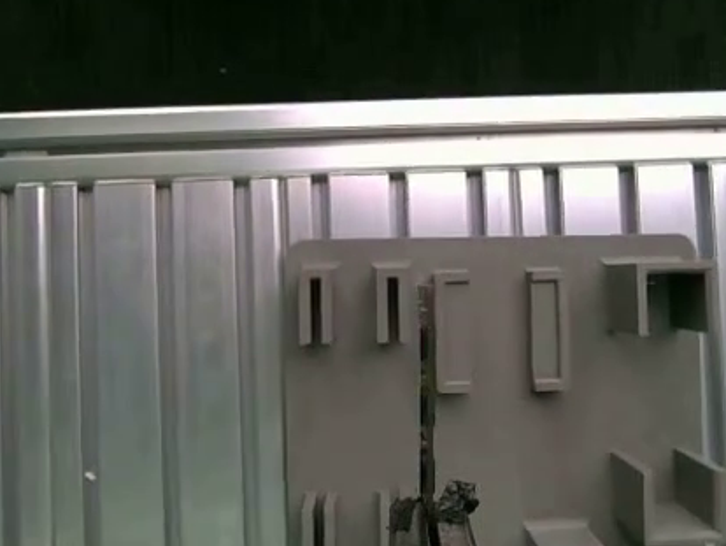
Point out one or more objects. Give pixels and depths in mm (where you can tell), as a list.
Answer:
- ram (427, 388)
- plate (351, 420): 347 mm

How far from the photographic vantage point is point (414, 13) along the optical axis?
1.155 meters

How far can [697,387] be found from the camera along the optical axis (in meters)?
0.346

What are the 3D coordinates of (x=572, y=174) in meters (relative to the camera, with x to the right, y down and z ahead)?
(0.108, -0.051, 0.352)

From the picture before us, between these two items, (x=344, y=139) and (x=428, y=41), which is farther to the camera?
(x=428, y=41)

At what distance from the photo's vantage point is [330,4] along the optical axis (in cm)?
115.4

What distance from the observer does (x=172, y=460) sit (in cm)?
35.3

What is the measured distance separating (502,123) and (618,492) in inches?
7.52

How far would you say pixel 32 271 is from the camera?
35.2 cm

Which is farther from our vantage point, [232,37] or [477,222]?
[232,37]

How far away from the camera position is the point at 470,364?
13.32 inches

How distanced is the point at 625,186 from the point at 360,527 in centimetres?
21.8

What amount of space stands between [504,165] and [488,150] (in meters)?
0.012

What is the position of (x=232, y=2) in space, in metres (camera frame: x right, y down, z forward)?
(-0.220, -0.455, 1.154)

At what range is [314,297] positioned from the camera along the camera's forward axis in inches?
13.11

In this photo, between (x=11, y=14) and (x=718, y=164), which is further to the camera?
(x=11, y=14)

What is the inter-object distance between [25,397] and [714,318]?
1.090 ft

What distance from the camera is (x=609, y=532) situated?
1.137ft
